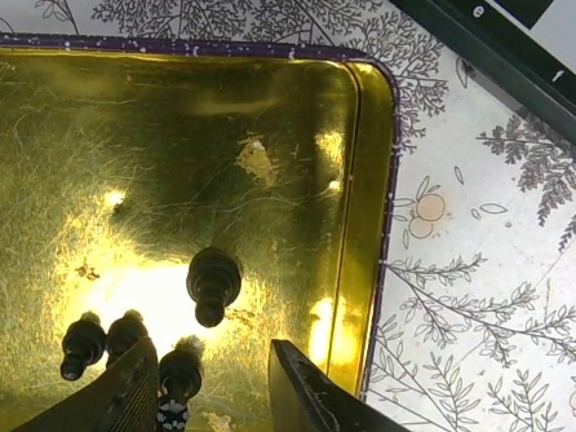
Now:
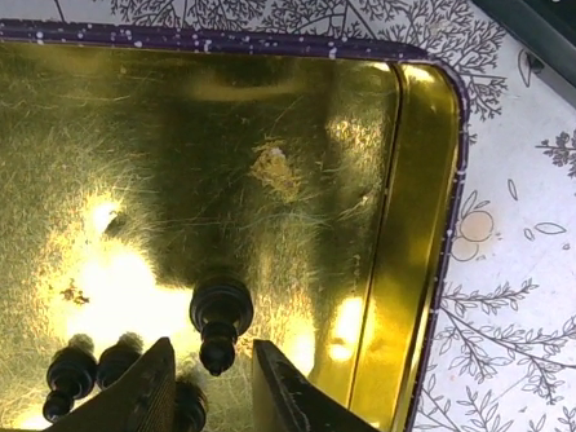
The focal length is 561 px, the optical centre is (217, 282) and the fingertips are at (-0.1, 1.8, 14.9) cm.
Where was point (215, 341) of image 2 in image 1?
[208, 302]
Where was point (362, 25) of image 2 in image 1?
[325, 39]
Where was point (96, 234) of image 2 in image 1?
[105, 218]
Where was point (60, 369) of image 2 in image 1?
[74, 337]
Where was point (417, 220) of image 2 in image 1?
[374, 202]
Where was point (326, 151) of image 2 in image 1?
[299, 144]
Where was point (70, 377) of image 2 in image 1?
[83, 343]
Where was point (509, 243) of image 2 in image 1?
[459, 222]
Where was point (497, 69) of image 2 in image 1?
[439, 73]
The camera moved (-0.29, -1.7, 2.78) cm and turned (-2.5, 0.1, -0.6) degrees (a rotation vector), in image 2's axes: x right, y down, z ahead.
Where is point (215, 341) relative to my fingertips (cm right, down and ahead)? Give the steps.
In image 1: (208, 302)
Lens distortion: small
Without the rotation = (208, 302) rotated by (2.5, -0.1, 0.6) degrees = (207, 277)
Shift in y = 277 - 341 = -64 px
Pixels from centre = 277 - 282 = -5 px
Depth = (focal length × move down - pixels from centre × move ahead) / shift = (561 × (-1.7) - (-5) × 2.78) / (-64) = (-953.7 - (-13.9)) / (-64) = -939.8 / (-64) = 14.7 cm
Right of the camera = (x - centre x) × depth / focal length = (215 - 217) × 14.7 / 561 = -0.1 cm
Down from the camera = (y - centre y) × depth / focal length = (341 - 282) × 14.7 / 561 = 1.5 cm
Offset = (right, down, depth) - fingertips = (-0.1, 1.5, 14.7) - (-0.1, 1.8, 14.9) = (0.0, -0.3, -0.2) cm
Is that point where the fingertips would close? yes
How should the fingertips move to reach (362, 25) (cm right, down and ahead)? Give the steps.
In image 1: (325, 39)
Lens distortion: small
Without the rotation = (325, 39) rotated by (2.5, -0.1, 0.6) degrees = (329, 11)
Shift in x = 329 - 362 = -33 px
Pixels from centre = 329 - 217 = 112 px
Depth = (focal length × move right - pixels from centre × move ahead) / shift = (561 × (-0.29) - 112 × 2.78) / (-33) = (-162.69 - 311.36) / (-33) = -474.05 / (-33) = 14.4 cm
Right of the camera = (x - centre x) × depth / focal length = (362 - 217) × 14.4 / 561 = 3.7 cm
Down from the camera = (y - centre y) × depth / focal length = (25 - 282) × 14.4 / 561 = -6.6 cm
Offset = (right, down, depth) - fingertips = (3.7, -6.6, 14.4) - (-0.1, 1.8, 14.9) = (3.8, -8.4, -0.5) cm
Is that point where the fingertips would close? no
